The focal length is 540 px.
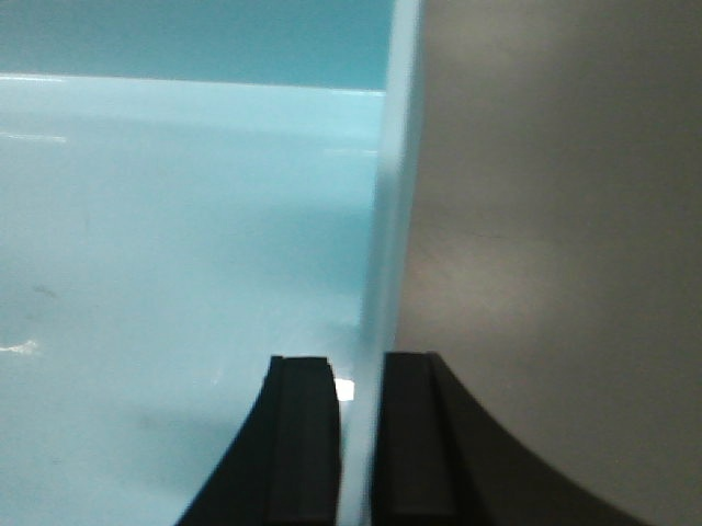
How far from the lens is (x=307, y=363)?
0.104 meters

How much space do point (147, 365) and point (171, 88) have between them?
10.7 cm

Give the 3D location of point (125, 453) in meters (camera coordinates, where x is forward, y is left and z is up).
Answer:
(0.187, 0.077, -0.071)

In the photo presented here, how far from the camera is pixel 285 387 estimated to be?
0.320 ft

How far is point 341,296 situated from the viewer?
0.664ft

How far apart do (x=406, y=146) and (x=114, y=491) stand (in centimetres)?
16.5

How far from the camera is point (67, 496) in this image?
0.650 feet

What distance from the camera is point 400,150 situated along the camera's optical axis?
11.5cm

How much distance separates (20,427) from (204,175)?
0.376ft

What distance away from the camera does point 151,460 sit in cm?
18.8

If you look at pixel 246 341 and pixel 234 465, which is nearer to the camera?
pixel 234 465

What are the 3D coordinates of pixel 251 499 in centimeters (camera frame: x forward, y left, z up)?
(7.2, 1.3, -3.4)

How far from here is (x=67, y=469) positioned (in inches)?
7.80

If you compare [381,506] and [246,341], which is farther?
[246,341]

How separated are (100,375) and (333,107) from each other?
0.129 metres

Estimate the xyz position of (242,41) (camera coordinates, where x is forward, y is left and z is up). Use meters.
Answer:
(0.189, 0.037, 0.071)

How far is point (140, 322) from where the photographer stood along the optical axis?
0.613 feet

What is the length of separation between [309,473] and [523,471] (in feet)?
0.097

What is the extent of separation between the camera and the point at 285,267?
0.186 m

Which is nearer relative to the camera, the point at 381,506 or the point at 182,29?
the point at 381,506

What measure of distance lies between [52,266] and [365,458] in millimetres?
149
